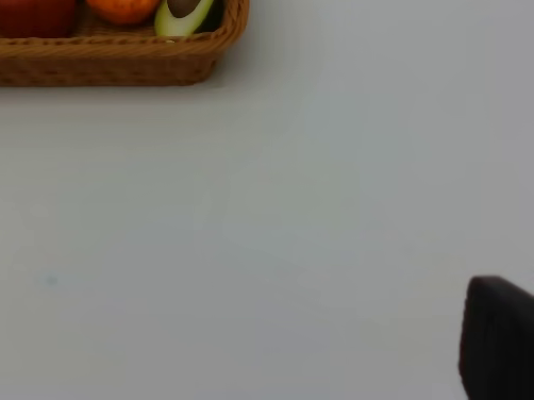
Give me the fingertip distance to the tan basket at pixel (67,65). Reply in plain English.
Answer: The tan basket at pixel (67,65) is located 0.425 m from the end effector's fingertips.
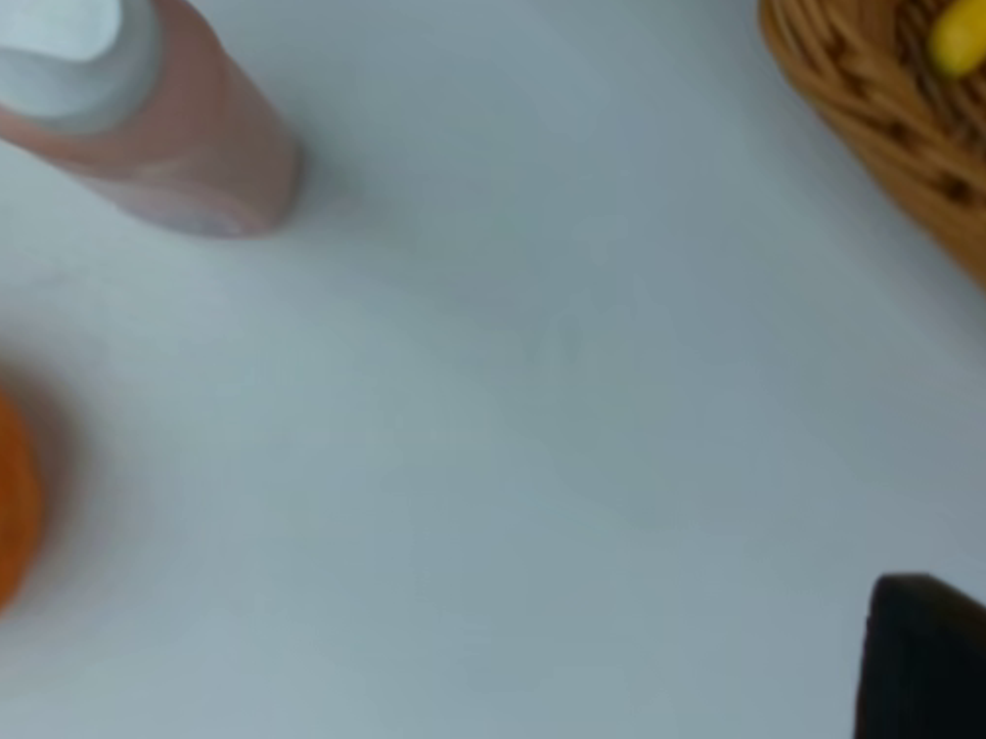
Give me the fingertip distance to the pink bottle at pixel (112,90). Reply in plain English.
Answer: The pink bottle at pixel (112,90) is located 0.088 m from the end effector's fingertips.
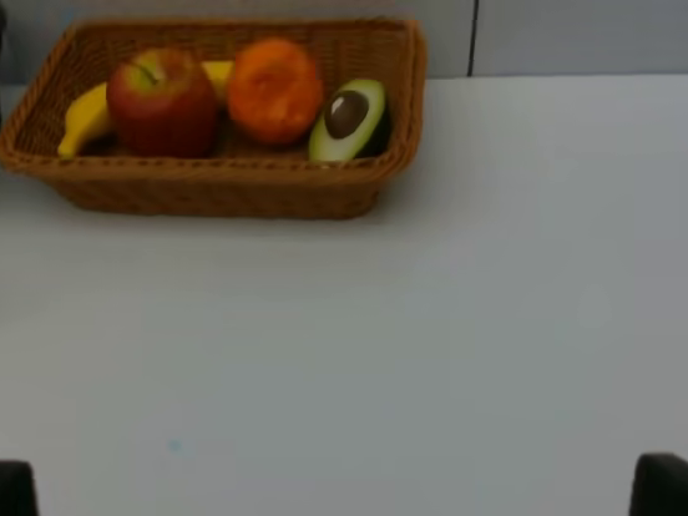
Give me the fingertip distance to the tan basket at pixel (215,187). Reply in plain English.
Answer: The tan basket at pixel (215,187) is located 0.417 m from the end effector's fingertips.
